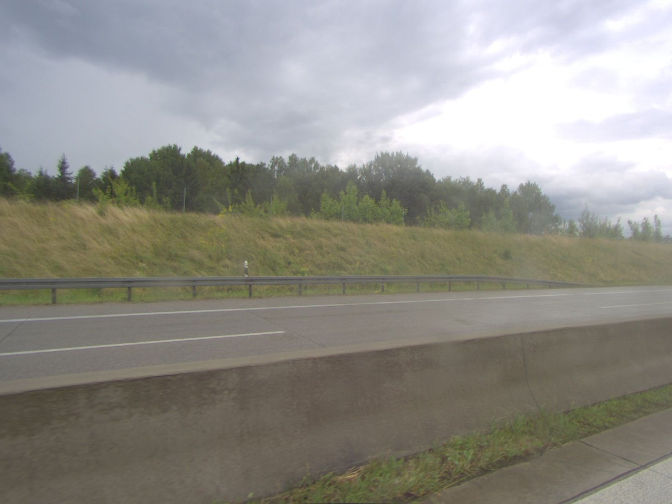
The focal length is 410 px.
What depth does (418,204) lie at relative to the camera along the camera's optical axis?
222 feet

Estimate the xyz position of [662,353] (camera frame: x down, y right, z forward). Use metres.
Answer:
(1.25, 4.19, 5.16)

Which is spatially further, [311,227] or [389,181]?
[389,181]

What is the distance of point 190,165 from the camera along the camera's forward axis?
63.9 meters

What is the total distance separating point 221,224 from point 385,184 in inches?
1902

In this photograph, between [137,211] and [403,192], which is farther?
[403,192]

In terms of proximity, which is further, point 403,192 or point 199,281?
point 403,192

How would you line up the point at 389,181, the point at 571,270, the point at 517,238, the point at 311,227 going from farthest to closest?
the point at 389,181 → the point at 517,238 → the point at 571,270 → the point at 311,227

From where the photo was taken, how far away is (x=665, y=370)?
503 centimetres

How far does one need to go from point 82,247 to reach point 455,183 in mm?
66602

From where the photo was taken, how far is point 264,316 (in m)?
10.3

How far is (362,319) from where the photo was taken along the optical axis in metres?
10.1

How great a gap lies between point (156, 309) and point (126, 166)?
80.1m

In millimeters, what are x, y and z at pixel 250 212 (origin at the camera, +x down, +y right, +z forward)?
(-2472, -5489, 26908)

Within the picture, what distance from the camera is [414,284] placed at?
22.7 metres

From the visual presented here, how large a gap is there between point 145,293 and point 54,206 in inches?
310

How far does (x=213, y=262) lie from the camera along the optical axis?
19286 millimetres

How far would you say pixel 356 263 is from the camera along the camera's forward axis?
2312 centimetres

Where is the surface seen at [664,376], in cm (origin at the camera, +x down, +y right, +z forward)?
(145, 397, 486)

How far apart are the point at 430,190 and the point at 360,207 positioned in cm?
4189

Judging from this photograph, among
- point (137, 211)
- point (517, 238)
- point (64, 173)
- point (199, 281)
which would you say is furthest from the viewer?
point (64, 173)

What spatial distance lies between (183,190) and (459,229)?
4492 centimetres

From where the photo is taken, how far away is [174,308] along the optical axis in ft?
37.1
